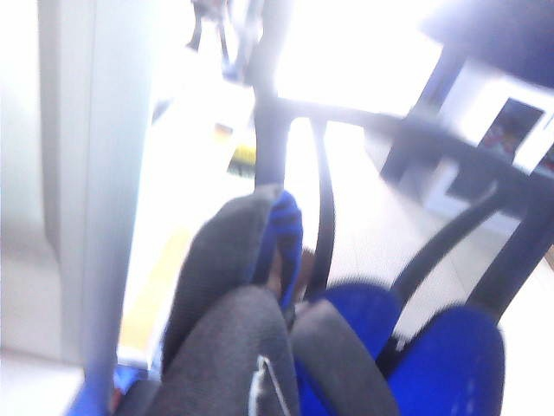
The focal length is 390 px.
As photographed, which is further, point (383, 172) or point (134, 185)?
point (383, 172)

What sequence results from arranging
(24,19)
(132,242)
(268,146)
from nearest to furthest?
(24,19), (132,242), (268,146)

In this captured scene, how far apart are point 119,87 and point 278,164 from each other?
336 mm

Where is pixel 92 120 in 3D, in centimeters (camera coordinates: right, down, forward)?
(-12.8, -5.9, 26.3)

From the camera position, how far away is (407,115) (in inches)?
24.19

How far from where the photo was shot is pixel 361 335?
0.55 m

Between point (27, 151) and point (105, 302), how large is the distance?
14.6 centimetres

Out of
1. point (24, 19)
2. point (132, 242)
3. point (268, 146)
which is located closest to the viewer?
point (24, 19)

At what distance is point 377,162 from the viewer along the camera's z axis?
25.53 inches

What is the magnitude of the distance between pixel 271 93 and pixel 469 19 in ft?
0.89

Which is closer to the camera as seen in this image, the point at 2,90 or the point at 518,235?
the point at 2,90

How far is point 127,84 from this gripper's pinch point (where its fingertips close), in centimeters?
21.3

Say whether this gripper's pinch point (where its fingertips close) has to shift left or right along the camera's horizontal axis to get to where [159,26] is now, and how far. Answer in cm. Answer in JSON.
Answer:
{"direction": "left", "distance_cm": 6.4}

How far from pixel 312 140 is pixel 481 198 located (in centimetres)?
29.8

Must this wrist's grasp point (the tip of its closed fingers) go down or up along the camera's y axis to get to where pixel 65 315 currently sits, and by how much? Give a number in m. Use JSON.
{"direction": "down", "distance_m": 0.058}

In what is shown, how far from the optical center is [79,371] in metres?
0.41

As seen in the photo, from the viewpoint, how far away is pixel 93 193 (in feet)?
0.96

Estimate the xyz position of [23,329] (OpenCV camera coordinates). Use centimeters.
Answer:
(-24.6, 11.4, 37.2)

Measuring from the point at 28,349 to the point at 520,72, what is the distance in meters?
0.65

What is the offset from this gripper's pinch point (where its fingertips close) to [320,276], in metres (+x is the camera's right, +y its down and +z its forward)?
(0.070, 0.074, 0.563)

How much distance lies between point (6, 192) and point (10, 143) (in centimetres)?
4.3

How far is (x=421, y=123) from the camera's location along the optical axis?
2.025 ft

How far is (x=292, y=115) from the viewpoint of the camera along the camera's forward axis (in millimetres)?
583

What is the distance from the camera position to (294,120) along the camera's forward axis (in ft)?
1.94

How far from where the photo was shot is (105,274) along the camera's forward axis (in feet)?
1.10

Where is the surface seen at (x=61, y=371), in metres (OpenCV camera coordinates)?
(-0.229, 0.167, 0.406)

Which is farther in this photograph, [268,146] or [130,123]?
[268,146]
